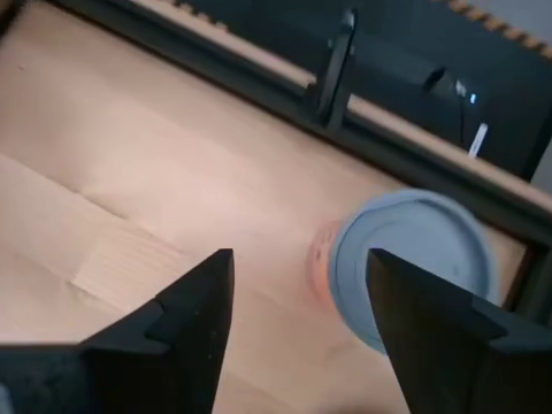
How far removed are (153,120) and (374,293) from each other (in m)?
0.187

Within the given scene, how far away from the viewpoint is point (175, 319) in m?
0.064

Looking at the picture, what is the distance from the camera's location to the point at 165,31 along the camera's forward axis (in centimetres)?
22.8

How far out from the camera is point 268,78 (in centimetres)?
22.2

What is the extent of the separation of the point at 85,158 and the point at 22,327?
10.8 cm

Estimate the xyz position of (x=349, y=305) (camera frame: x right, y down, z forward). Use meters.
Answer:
(0.028, 0.037, 0.142)

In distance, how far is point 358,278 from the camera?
0.146m

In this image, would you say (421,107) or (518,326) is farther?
(421,107)

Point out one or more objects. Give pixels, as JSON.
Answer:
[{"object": "red can", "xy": [409, 255]}]

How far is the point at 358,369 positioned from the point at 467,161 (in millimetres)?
136

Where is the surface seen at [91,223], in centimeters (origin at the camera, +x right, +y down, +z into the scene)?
(-11.3, 1.0, 22.6)

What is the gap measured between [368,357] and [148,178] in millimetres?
170

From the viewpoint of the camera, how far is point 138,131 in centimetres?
23.4

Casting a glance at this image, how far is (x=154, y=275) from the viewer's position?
0.223 metres

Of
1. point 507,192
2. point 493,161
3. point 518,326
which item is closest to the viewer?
point 518,326

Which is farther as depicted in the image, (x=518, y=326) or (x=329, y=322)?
(x=329, y=322)

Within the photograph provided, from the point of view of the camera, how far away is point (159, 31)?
229 mm

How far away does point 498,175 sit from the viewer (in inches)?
8.52
